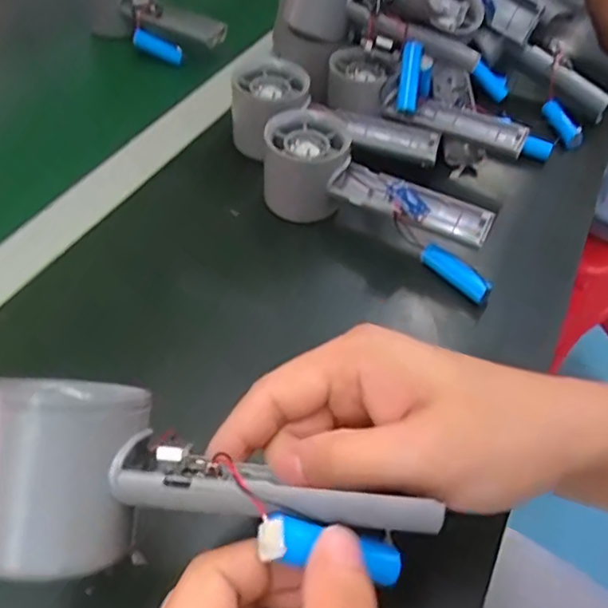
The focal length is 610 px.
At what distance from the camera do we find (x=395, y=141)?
0.452m

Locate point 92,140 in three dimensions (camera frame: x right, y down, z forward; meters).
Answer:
(-0.355, -0.274, 1.016)

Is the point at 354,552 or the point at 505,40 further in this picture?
the point at 505,40

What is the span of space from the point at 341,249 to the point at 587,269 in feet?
1.692

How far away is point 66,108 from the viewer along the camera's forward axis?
3.278 ft

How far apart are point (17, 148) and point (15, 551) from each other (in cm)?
101.7

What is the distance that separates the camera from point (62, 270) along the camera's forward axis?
0.379 m

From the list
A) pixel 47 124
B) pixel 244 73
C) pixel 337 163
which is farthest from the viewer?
pixel 47 124

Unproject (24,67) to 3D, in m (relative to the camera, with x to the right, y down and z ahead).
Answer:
(-0.448, -0.379, 0.969)

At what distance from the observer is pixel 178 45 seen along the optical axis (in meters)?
0.535

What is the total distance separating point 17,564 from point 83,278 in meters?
0.220

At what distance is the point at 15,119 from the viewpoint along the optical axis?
1.025 m

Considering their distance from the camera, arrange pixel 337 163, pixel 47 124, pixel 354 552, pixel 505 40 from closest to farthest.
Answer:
1. pixel 354 552
2. pixel 337 163
3. pixel 505 40
4. pixel 47 124

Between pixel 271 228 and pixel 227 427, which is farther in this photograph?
pixel 271 228

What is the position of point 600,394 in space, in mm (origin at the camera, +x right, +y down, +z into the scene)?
(120, 37, 245)

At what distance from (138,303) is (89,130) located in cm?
74.0

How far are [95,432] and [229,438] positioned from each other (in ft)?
0.174

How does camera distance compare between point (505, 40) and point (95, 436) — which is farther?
point (505, 40)

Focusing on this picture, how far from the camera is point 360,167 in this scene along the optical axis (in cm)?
41.1

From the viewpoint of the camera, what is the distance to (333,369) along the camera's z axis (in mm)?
228

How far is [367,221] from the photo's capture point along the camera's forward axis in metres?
0.440

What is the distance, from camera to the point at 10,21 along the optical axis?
3.152ft

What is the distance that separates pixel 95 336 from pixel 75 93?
0.742m
